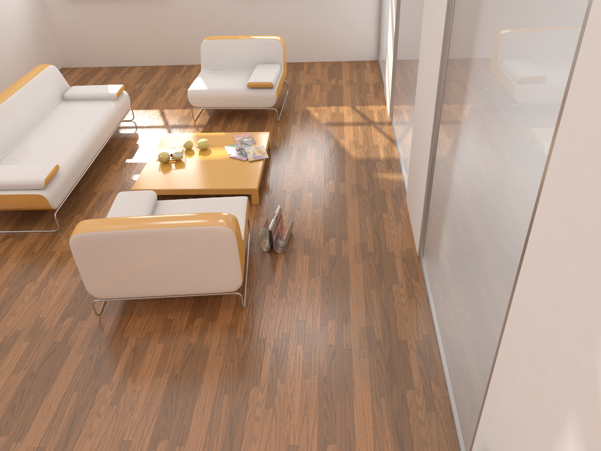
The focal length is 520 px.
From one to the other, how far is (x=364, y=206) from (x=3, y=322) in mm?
2577

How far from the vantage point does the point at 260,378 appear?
9.05 ft

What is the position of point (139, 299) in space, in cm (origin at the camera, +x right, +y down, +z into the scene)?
(-95, 43, 307)

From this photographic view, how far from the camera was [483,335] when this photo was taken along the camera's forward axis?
2.03 metres

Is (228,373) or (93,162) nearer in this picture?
(228,373)

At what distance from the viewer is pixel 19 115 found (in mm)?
4486

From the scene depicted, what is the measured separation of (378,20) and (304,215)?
368 centimetres

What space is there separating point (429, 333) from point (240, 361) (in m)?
1.08

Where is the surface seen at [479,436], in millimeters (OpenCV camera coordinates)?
(694, 814, 2014)

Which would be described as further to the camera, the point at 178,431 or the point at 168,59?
the point at 168,59

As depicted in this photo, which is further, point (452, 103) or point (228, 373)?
point (228, 373)

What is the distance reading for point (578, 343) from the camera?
119cm

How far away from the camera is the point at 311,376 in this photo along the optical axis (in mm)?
2753

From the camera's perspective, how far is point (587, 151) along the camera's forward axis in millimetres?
1148

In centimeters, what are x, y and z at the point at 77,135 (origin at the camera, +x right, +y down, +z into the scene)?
(-191, -77, 446)

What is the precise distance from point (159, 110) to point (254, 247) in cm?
280

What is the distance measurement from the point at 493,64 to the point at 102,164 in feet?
12.6

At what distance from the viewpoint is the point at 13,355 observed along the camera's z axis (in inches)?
116

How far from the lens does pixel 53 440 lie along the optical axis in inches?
98.9

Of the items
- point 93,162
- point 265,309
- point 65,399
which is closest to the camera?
point 65,399

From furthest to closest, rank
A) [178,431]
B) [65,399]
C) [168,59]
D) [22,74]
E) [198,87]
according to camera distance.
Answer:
[168,59] > [22,74] > [198,87] > [65,399] > [178,431]

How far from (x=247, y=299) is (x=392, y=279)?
933mm

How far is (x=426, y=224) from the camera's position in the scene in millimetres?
3296
